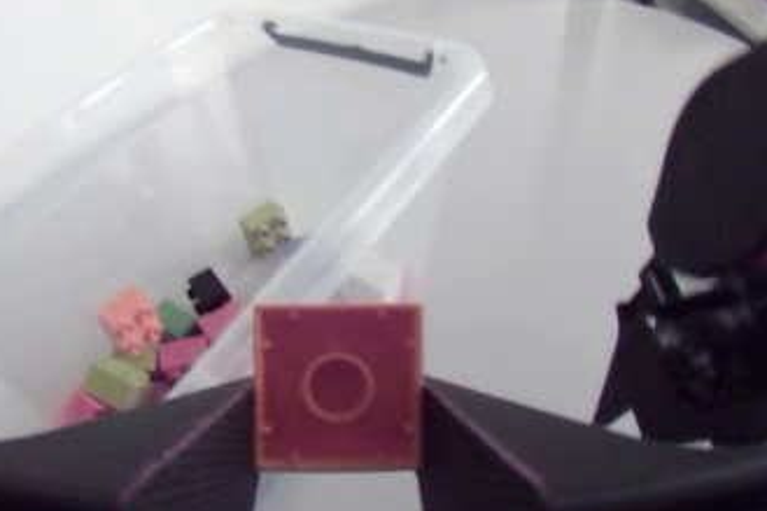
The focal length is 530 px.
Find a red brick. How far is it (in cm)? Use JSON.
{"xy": [339, 386], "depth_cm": 9.7}
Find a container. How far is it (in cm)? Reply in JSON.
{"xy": [458, 89], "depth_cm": 22.6}
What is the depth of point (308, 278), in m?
0.168
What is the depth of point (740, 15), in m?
0.764
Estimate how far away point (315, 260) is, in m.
0.170
